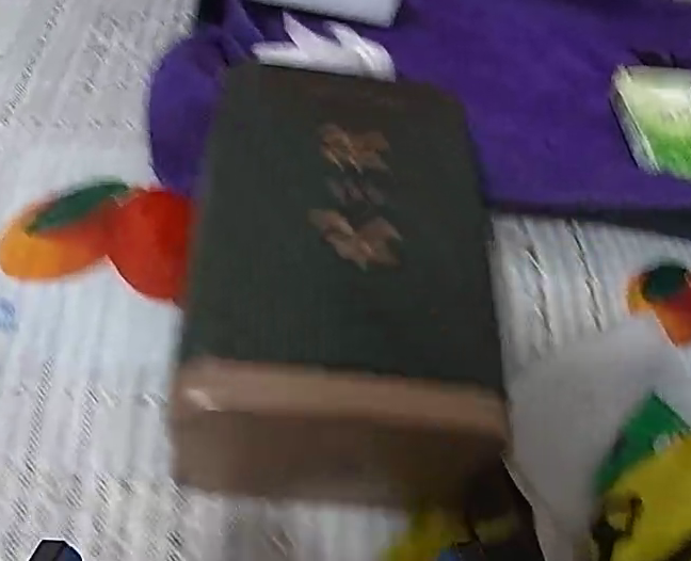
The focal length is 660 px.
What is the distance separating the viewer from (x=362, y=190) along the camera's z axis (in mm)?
172

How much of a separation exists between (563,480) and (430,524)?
5.2cm

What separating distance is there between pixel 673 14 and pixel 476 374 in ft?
1.253

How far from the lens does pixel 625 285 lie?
10.37 inches

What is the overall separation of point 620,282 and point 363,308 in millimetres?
161

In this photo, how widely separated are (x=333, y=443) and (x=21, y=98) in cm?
21.5

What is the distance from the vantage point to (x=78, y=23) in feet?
0.971

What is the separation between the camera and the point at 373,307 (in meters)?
0.151

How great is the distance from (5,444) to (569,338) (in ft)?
0.657

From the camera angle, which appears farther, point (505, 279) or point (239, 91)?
point (505, 279)

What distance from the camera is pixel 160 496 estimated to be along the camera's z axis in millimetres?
175

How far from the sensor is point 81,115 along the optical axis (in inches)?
10.13

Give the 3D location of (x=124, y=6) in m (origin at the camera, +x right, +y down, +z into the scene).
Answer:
(-0.110, -0.149, 0.312)

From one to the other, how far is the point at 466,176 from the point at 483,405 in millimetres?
72

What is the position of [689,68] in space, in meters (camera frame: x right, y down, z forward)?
(0.226, -0.145, 0.372)

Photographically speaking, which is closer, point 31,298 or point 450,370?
point 450,370

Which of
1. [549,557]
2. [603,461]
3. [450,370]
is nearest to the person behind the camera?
[450,370]

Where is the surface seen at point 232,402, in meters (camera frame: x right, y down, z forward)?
(-0.023, 0.025, 0.133)

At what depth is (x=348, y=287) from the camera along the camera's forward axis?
0.502ft

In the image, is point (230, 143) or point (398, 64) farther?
point (398, 64)

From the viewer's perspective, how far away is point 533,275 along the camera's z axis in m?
0.254

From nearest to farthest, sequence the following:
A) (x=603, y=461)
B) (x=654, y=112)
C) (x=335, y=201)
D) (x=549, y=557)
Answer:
(x=335, y=201) → (x=549, y=557) → (x=603, y=461) → (x=654, y=112)

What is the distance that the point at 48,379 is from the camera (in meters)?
0.189
